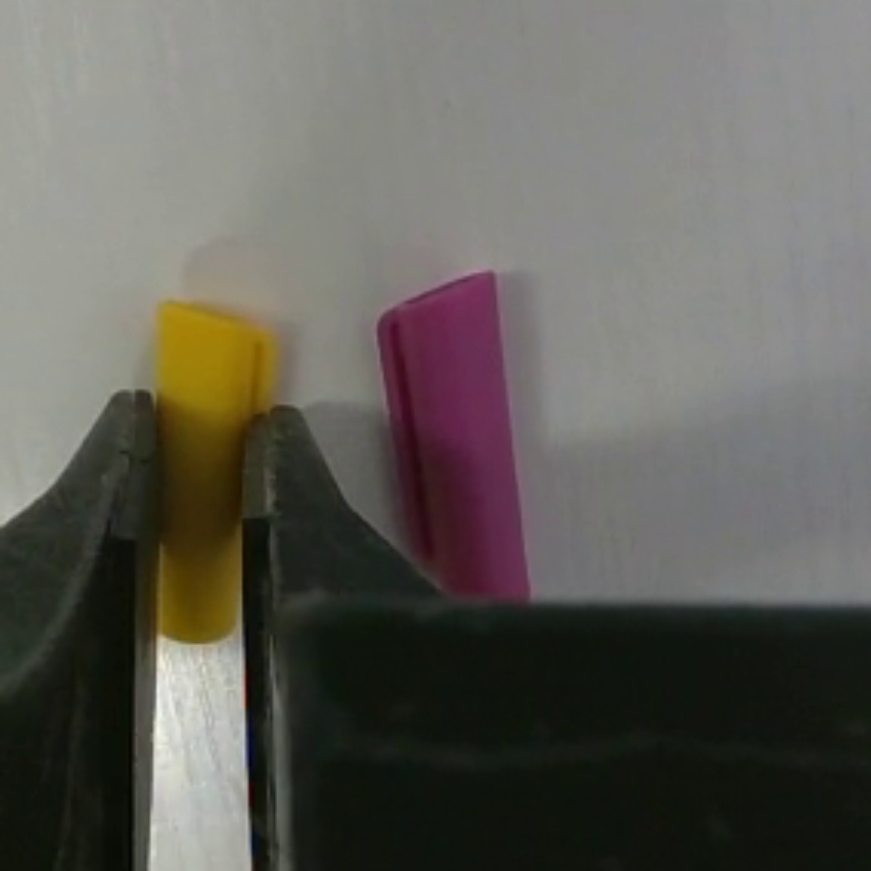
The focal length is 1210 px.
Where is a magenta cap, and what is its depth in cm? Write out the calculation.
Position in the image: (452, 430)
Opposite edges: (395, 446), (511, 434)
Size in the image = sqrt((511 - 395)^2 + (446 - 434)^2) = 117 px
True size ≈ 1.4 cm
Distance = focal length * true size / size in the image = 1210 * 1.4 / 117 = 14.5 cm
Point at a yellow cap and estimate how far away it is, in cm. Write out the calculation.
Position in the image: (210, 369)
Opposite edges: (206, 643), (220, 309)
Size in the image = sqrt((220 - 206)^2 + (643 - 309)^2) = 334 px
True size ≈ 4.2 cm
Distance = focal length * true size / size in the image = 1210 * 4.2 / 334 = 15.2 cm
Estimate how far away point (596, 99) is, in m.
0.143
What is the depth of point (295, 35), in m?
0.144
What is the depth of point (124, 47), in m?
0.145
